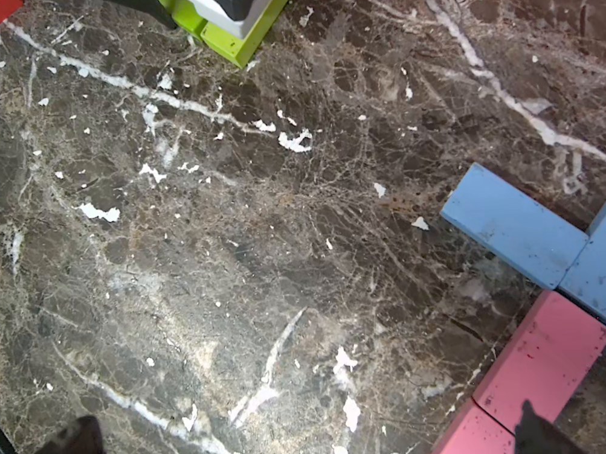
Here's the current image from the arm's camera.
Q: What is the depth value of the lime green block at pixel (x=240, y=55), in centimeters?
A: Estimated at 24.7 cm.
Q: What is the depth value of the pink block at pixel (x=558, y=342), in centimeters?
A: Estimated at 18.3 cm.
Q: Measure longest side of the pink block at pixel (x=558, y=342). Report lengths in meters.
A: 0.060 m or so.
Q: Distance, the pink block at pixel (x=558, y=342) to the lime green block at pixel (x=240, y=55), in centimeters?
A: Roughly 21.9 cm in a straight line.
